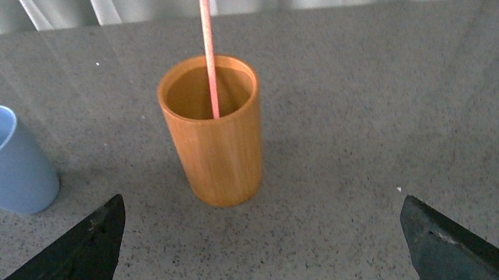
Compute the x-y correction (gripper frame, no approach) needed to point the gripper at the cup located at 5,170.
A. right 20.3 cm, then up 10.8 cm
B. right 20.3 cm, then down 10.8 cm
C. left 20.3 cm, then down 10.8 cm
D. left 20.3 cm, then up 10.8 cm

C

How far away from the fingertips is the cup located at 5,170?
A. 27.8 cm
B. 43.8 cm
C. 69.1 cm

A

